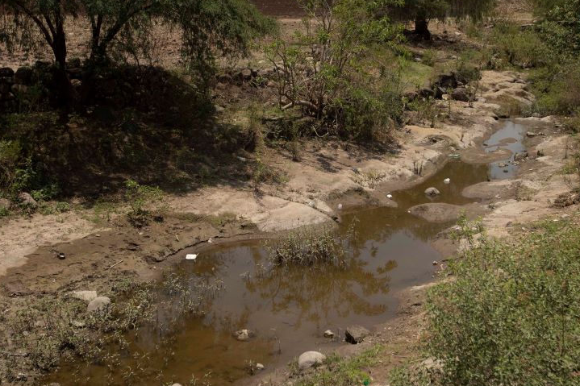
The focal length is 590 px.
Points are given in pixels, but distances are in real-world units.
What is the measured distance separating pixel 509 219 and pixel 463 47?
17.3 meters

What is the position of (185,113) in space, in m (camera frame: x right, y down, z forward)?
(-2.21, -1.68, 12.40)

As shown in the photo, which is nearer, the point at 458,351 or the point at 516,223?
the point at 458,351

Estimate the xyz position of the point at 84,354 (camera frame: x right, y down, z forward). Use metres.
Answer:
(-2.21, 1.73, 6.39)

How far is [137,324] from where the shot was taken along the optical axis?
7.00 m

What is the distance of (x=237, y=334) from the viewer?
7.10 metres

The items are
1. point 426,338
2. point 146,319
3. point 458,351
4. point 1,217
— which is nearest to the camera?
point 458,351

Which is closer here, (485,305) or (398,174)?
(485,305)

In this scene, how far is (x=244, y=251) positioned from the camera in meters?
9.12

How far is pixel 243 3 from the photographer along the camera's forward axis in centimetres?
1154

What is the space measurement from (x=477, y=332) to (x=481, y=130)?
13.5 metres

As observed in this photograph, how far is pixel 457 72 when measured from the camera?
1973cm

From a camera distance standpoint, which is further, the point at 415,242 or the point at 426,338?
the point at 415,242

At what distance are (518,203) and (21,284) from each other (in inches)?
324

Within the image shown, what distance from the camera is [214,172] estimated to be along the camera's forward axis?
36.8 feet

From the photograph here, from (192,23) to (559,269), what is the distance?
27.4 ft

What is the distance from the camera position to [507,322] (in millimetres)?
3689

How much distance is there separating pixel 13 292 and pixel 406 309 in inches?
192

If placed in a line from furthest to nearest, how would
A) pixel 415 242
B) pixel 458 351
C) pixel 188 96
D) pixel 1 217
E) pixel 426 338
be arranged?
pixel 188 96 > pixel 415 242 > pixel 1 217 > pixel 426 338 > pixel 458 351

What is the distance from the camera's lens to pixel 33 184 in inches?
363

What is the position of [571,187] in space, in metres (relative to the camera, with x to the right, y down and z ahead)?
(5.18, -0.11, 10.90)

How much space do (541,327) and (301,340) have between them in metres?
3.74

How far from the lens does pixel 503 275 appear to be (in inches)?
182
